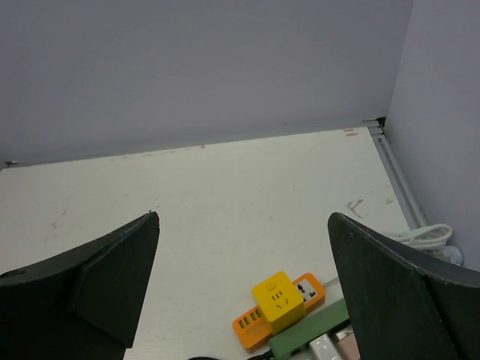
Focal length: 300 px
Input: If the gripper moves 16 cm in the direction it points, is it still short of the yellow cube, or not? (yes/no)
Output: no
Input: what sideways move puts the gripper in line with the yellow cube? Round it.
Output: right: 5 cm
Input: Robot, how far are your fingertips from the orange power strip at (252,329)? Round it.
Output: about 37 cm
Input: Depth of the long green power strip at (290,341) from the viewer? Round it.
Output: about 42 cm
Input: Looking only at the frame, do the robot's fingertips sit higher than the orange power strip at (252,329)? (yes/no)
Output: yes
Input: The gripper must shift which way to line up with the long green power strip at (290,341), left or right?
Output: right
